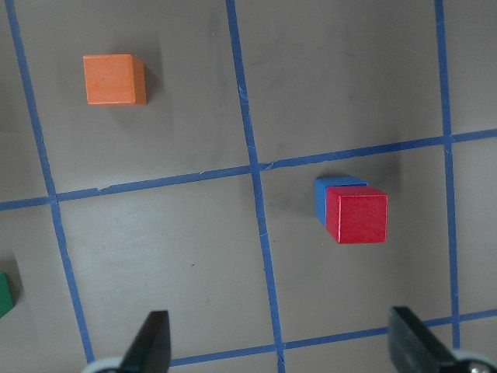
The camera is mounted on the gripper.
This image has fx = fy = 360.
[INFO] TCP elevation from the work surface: 28.3 cm.
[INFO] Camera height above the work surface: 43.2 cm.
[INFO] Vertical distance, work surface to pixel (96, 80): 4.8 cm.
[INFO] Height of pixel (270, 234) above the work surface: 0.0 cm.
